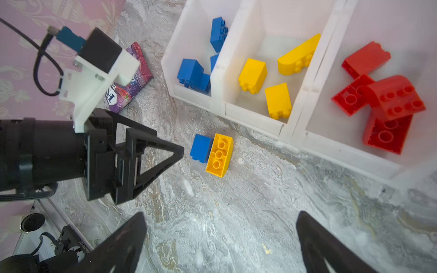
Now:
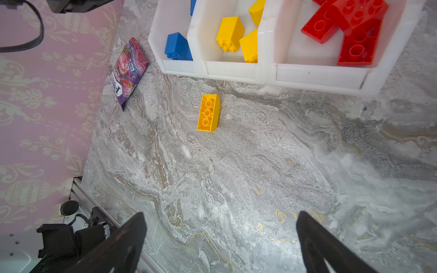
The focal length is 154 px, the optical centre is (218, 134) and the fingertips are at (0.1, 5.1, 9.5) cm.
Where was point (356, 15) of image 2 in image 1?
[395, 109]
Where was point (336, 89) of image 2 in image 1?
[364, 172]
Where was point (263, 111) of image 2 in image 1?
[279, 165]
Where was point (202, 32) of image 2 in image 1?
[228, 74]
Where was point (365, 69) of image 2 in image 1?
[398, 165]
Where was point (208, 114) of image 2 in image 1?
[220, 156]
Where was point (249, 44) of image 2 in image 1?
[276, 98]
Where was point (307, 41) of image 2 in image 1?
[332, 107]
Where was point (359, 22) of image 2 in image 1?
[396, 115]
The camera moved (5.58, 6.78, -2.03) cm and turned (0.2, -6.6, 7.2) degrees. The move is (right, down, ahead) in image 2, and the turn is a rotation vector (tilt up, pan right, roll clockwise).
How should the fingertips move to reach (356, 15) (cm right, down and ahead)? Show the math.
In image 1: (395, 109)
Lens distortion: small
With the camera's turn undone = (395, 109) rotated by (-0.2, 6.6, -7.2) degrees = (437, 79)
Disparity in x = 437 - 356 = 81 px
Pixels from centre = 437 - 218 = 219 px
Depth = (focal length × move right - pixels from centre × move ahead) / disparity = (154 × 5.58 - 219 × (-2.03)) / 81 = (859.32 - (-444.57)) / 81 = 1303.89 / 81 = 16.1 cm
Right of the camera ≈ 14.5 cm
Down from the camera ≈ -11.7 cm
Offset = (right, down, depth) - fingertips = (14.5, -11.7, 16.1) - (0.1, 5.1, 9.5) = (14.4, -16.8, 6.6) cm
Between the fingers? no
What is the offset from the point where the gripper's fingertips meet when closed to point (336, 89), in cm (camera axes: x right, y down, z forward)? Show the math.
In image 1: (364, 172)
Lens distortion: small
With the camera's turn undone = (364, 172) rotated by (-0.2, 6.6, -7.2) degrees = (407, 155)
Disparity in x = 407 - 336 = 71 px
Pixels from centre = 407 - 218 = 189 px
Depth = (focal length × move right - pixels from centre × move ahead) / disparity = (154 × 5.58 - 189 × (-2.03)) / 71 = (859.32 - (-383.67)) / 71 = 1242.99 / 71 = 17.5 cm
Right of the camera ≈ 13.4 cm
Down from the camera ≈ -4.8 cm
Offset = (right, down, depth) - fingertips = (13.4, -4.8, 17.5) - (0.1, 5.1, 9.5) = (13.3, -9.9, 8.0) cm
Between the fingers? no
